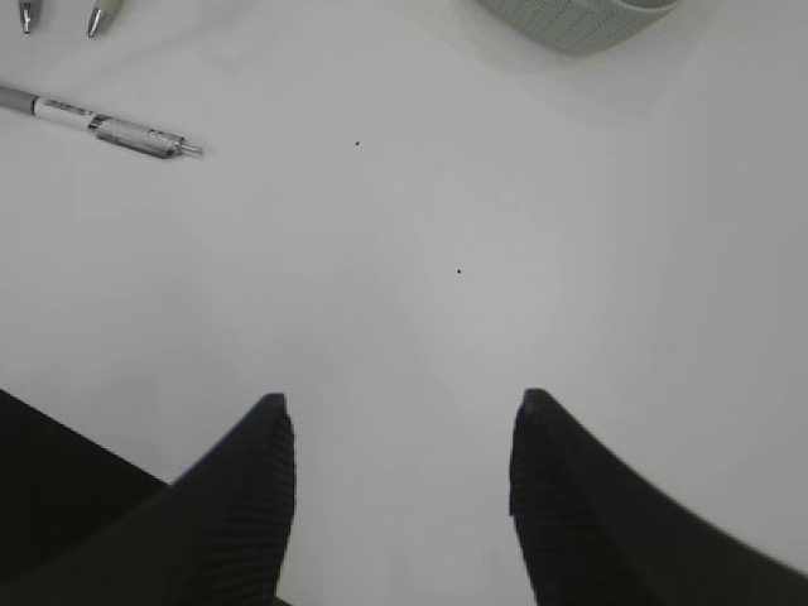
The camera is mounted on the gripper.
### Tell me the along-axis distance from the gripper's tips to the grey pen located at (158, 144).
27.5 centimeters

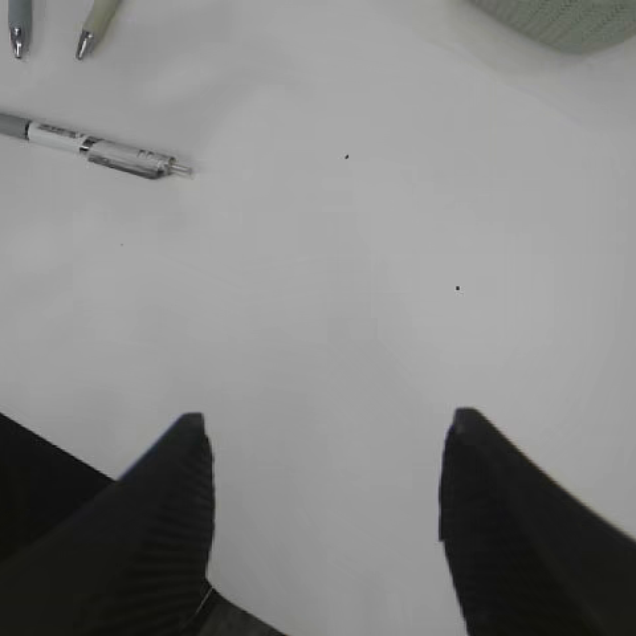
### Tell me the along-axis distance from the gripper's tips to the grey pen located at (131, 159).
28.7 centimeters

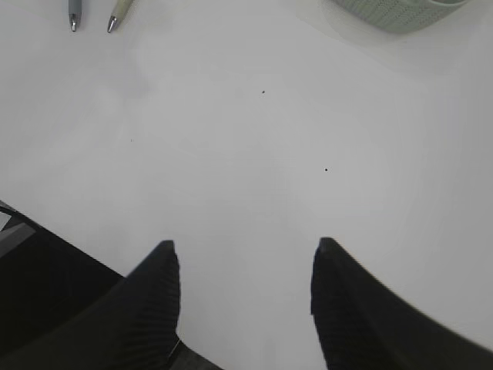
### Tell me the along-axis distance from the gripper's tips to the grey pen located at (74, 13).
32.6 centimeters

